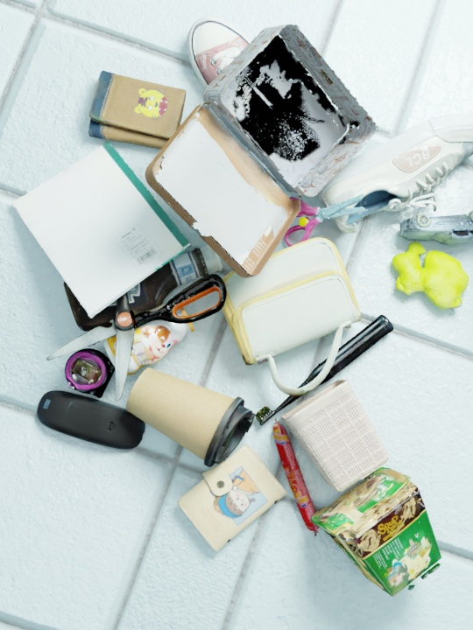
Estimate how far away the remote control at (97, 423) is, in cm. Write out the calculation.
Edges: (39, 403), (143, 436)
Actual size parallel to the image plane ≈ 13.6 cm
Size in pixels = √((143 − 39)² + (436 − 403)²) = 109 px
Focal length ≈ 800 px
Distance from the camera = focal length × actual size ÷ size in pixels = 800 × 13.6 ÷ 109 = 99.8 cm
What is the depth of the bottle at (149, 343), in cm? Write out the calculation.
Edges: (110, 359), (194, 327)
Actual size parallel to the image plane ≈ 11.2 cm
Size in pixels = √((194 − 110)² + (359 − 327)²) = 90 px
Distance from the camera = focal length × actual size ÷ size in pixels = 800 × 11.2 ÷ 90 = 99.6 cm
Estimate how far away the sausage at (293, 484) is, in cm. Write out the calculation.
Edges: (275, 423), (315, 533)
Actual size parallel to the image plane ≈ 14.9 cm
Size in pixels = √((315 − 275)² + (533 − 423)²) = 117 px
Distance from the camera = focal length × actual size ÷ size in pixels = 800 × 14.9 ÷ 117 = 101.9 cm
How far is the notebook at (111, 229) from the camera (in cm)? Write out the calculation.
Edges: (60, 172), (139, 283)
Actual size parallel to the image plane ≈ 17.0 cm
Size in pixels = √((139 − 60)² + (283 − 172)²) = 136 px
Distance from the camera = focal length × actual size ÷ size in pixels = 800 × 17.0 ÷ 136 = 100.0 cm
